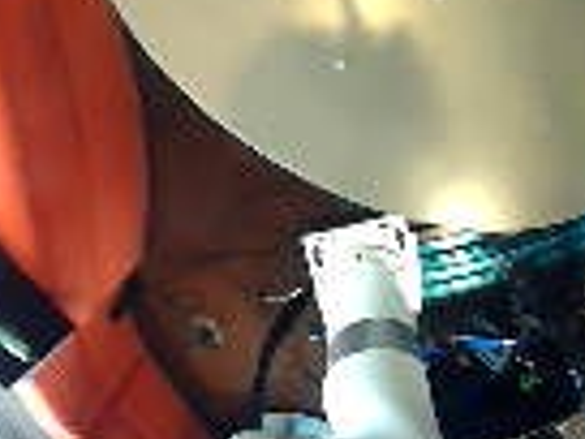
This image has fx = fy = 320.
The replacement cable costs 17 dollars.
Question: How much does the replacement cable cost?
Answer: The replacement cable costs 17 dollars.

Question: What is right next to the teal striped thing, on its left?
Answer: A white tube-like part with a dark band around it is just to its left.

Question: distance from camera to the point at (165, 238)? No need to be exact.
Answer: 122 cm

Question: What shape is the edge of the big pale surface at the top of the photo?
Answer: Its edge is curved, like part of a circle.

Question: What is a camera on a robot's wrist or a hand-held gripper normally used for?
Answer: It is normally used to see what the gripper is reaching for or handling.

